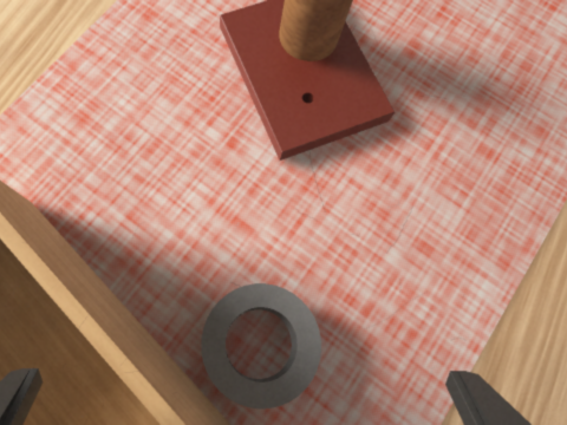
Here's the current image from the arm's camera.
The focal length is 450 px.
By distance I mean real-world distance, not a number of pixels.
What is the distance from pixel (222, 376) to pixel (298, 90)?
Approx. 15.1 cm.
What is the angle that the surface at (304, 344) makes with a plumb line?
Approx. 88°.
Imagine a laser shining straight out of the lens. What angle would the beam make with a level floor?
Approx. 72°.
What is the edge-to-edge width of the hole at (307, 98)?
Approx. 0.7 cm.
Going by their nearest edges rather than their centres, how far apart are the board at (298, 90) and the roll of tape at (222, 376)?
Approx. 6.9 cm.
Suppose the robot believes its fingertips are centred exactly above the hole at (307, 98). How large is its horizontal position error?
Approx. 14.0 cm.
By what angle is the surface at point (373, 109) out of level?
Approx. 0°.
